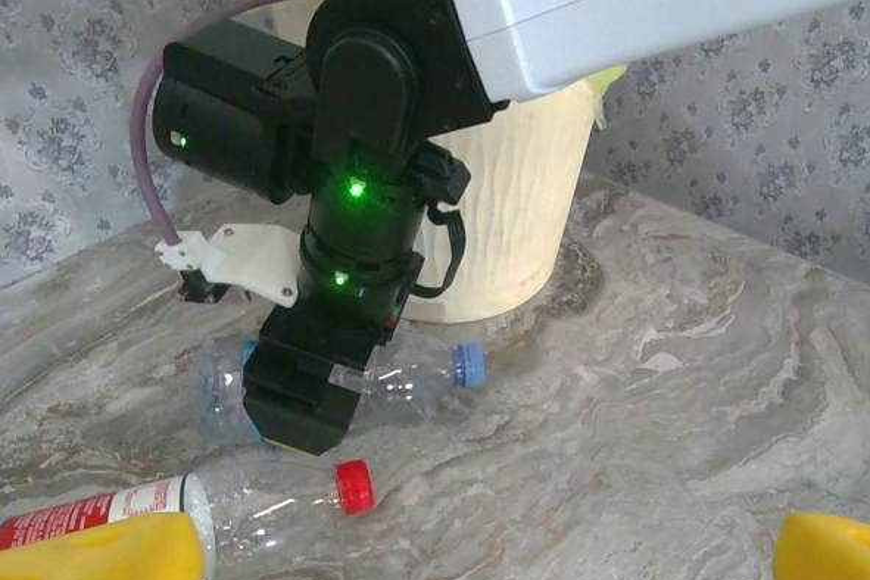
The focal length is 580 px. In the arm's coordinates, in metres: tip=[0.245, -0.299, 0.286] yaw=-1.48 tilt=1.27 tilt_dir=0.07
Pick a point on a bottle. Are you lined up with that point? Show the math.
Bottle: pixel (256, 511)
Going straight down, the gripper lands: below the picture
Error right in the picture ~ -0.137 m
Error up in the picture ~ 0.148 m
Picture right, in the arm's axes = (cos(yaw), sin(yaw)) = (cos(-1.48), sin(-1.48)) = (0.091, -0.996)
Picture up, in the arm's axes = (-sin(yaw), cos(yaw)) = (0.996, 0.091)
Move = error right * picture right + error up * picture up = -0.137 * (0.091, -0.996) + 0.148 * (0.996, 0.091) = (0.135, 0.150) m
Goal = tip + move = (0.245, -0.299) + (0.135, 0.150) = (0.380, -0.149) m
Length of the move = sqrt(0.135**2 + 0.150**2) = 0.202 m
Lined up (within 0.02 m)? 0.202 >= 0.02, so no
